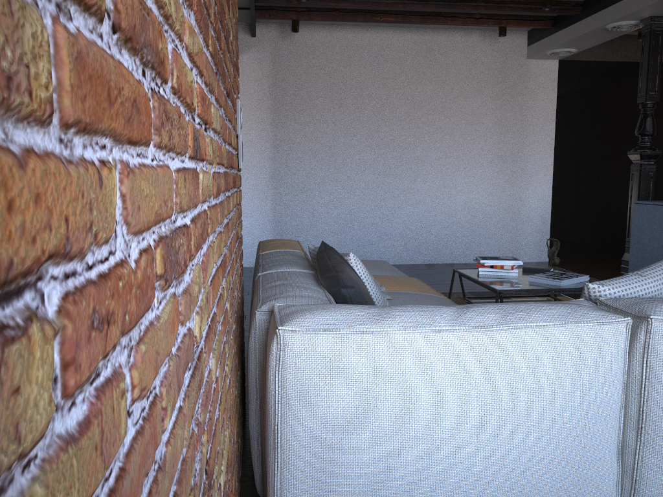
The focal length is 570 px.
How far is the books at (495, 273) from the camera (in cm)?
383.5
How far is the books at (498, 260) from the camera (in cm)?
382.1
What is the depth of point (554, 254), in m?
3.900
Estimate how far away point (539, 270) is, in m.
3.869
